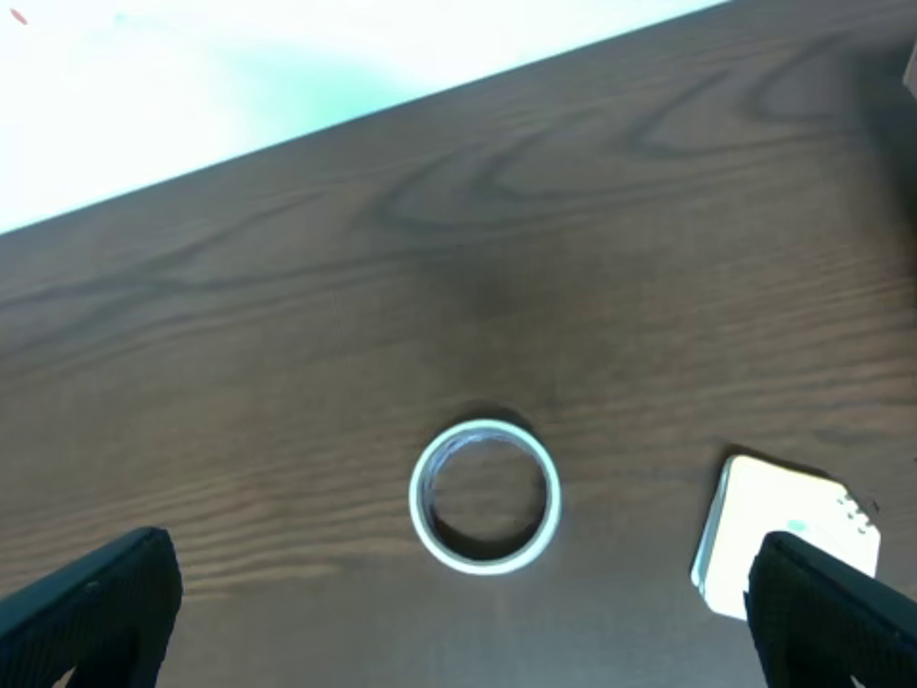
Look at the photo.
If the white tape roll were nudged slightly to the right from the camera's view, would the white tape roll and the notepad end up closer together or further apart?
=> closer together
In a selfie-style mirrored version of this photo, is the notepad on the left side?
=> yes
